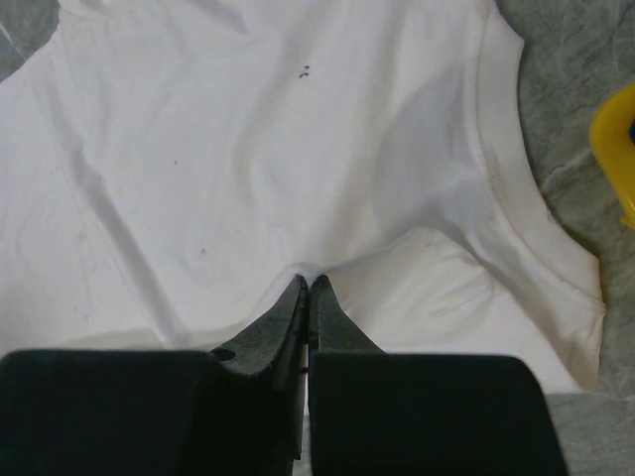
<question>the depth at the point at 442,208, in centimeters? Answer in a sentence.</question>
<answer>In this image, the depth of the point at 442,208 is roughly 24.9 centimeters.</answer>
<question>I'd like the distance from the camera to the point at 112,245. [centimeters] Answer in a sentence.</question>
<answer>Relative to the camera, the point at 112,245 sits at a depth of 37.5 centimeters.</answer>
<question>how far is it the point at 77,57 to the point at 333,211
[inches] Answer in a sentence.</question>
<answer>In the real scene, the point at 77,57 and the point at 333,211 are separated by 10.4 inches, point to point.</answer>
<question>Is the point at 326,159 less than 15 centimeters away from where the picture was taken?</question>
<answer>No.</answer>
